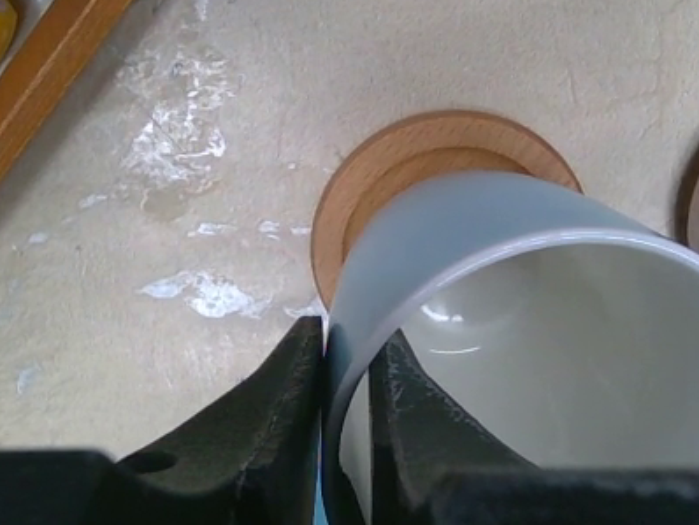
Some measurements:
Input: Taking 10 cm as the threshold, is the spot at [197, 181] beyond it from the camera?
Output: yes
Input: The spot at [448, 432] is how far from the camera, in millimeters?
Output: Estimated at 85 mm.
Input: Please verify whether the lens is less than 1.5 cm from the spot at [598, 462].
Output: no
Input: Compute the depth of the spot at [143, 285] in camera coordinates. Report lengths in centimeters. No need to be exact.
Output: The spot at [143, 285] sits about 23 cm away.
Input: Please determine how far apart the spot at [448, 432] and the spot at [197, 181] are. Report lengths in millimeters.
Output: Approximately 154 mm.
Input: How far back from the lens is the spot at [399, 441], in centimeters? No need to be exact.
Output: Depth: 8 cm.
